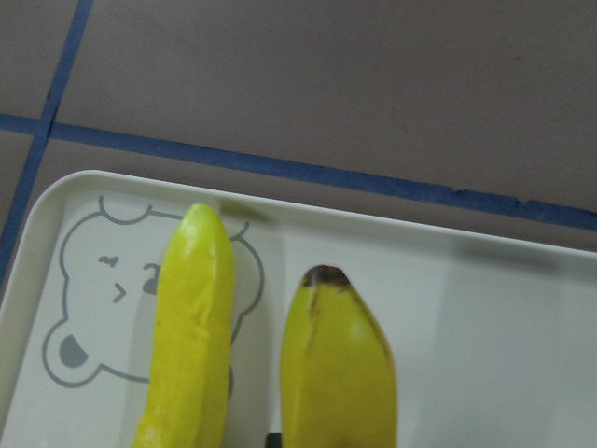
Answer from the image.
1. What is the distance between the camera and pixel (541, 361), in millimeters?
194 mm
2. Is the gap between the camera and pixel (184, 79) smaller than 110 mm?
no
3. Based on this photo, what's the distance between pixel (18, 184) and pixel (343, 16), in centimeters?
21 cm
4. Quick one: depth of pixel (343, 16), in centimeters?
25 cm
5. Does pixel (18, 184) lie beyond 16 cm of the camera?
yes
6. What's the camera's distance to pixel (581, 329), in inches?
8 in
